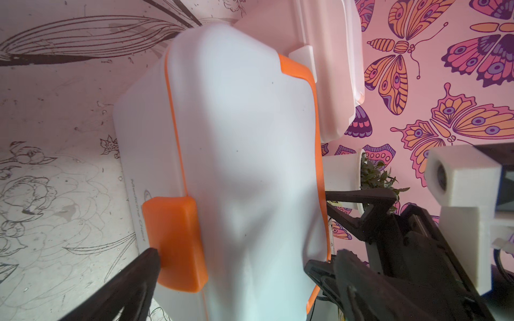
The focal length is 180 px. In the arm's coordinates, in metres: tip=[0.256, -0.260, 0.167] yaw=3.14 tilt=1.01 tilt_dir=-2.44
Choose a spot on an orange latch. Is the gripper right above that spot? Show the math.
Orange latch: pixel (172, 239)
Going straight down, the gripper lands at: (243, 257)
Gap right in the picture ≈ -0.027 m
Gap up in the picture ≈ 0.011 m
Picture right, in the arm's axes = (cos(yaw), sin(yaw)) = (cos(3.14), sin(3.14)) = (-1.000, 0.002)
Picture up, in the arm's axes = (-sin(yaw), cos(yaw)) = (-0.002, -1.000)
Move = gap right · picture right + gap up · picture up = -0.027 · (-1.000, 0.002) + 0.011 · (-0.002, -1.000) = (0.027, -0.011) m
Goal = tip + move = (0.256, -0.260) + (0.027, -0.011) = (0.283, -0.271) m
Length of the move = √(0.027² + (-0.011)²) = 0.029 m
Lined up (within 0.02 m)? 0.029 ≥ 0.02, so no
